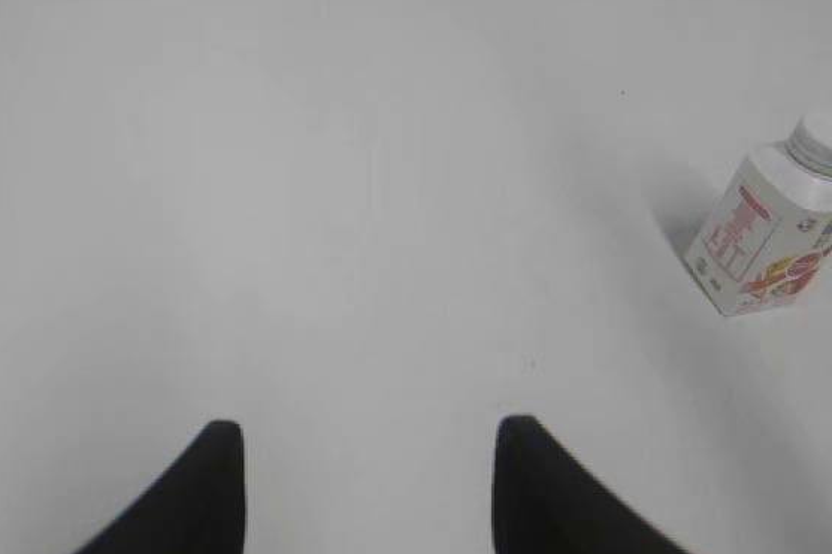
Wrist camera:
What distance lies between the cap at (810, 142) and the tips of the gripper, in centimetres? 37
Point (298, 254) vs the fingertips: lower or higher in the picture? higher
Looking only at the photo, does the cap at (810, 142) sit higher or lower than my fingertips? higher
